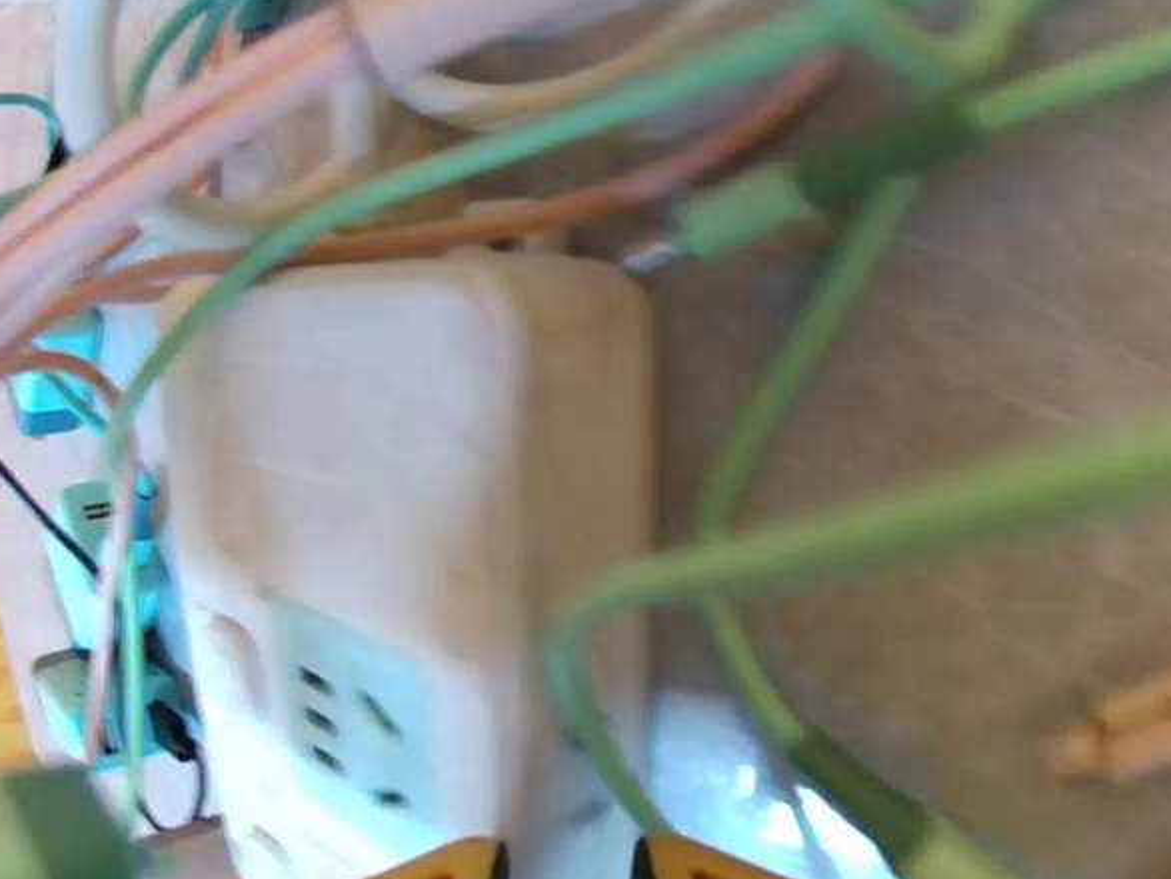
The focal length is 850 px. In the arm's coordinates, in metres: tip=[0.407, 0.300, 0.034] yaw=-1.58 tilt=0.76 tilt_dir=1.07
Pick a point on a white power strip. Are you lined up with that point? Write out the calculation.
White power strip: at (412, 446)
Spot straight below the gripper: (641, 800)
Gap right in the picture ≈ -0.018 m
Gap up in the picture ≈ 0.046 m
Picture right, in the arm's axes = (cos(yaw), sin(yaw)) = (cos(-1.58), sin(-1.58)) = (-0.009, -1.000)
Picture up, in the arm's axes = (-sin(yaw), cos(yaw)) = (1.000, -0.009)
Move = gap right × picture right + gap up × picture up = -0.018 × (-0.009, -1.000) + 0.046 × (1.000, -0.009) = (0.046, 0.018) m
Goal = tip + move = (0.407, 0.300) + (0.046, 0.018) = (0.453, 0.318) m
Length of the move = √(0.046² + 0.018²) = 0.049 m
Lined up (within 0.02 m)? 0.049 ≥ 0.02, so no
